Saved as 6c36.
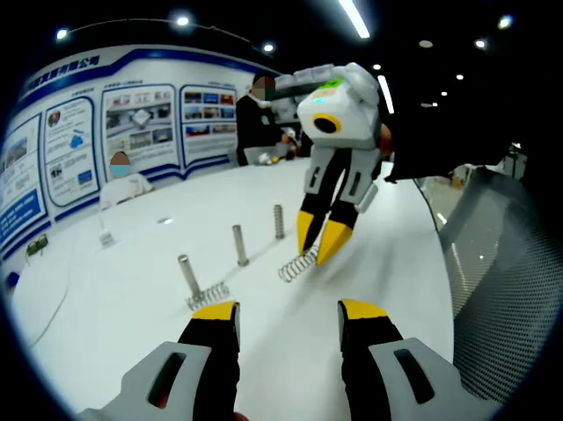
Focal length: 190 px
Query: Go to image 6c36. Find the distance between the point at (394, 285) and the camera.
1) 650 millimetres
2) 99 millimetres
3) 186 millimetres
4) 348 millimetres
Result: 3
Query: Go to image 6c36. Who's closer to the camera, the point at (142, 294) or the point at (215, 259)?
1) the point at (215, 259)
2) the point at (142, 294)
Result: 2
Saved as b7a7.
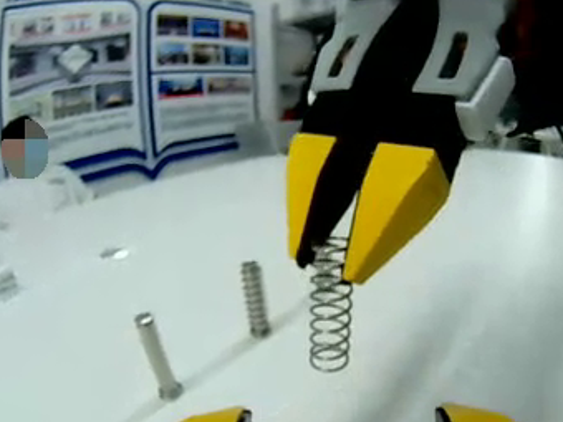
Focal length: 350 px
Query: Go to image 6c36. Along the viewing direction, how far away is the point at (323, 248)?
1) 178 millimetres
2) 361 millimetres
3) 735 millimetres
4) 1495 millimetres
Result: 1
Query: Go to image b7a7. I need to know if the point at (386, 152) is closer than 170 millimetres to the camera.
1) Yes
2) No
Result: 1
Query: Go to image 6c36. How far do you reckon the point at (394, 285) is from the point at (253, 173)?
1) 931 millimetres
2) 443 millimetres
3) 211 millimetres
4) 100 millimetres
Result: 1
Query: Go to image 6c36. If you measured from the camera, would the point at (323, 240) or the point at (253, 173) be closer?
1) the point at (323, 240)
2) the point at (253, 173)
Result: 1
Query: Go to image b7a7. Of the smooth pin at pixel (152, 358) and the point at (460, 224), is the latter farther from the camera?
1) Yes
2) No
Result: 1
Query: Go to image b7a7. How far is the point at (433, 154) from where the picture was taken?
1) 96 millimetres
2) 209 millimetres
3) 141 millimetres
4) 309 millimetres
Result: 1
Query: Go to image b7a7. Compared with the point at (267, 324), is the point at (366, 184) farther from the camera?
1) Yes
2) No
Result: 2
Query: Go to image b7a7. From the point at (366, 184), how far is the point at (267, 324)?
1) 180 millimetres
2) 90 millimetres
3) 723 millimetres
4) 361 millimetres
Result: 1
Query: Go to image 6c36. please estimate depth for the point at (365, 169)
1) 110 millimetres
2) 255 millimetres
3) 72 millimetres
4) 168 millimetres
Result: 4
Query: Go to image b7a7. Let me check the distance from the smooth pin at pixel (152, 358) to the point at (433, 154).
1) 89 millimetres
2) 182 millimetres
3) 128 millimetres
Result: 2
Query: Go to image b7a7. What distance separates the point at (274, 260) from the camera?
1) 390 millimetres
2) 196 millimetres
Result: 1
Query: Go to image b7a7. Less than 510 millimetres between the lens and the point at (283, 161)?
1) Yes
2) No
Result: 2
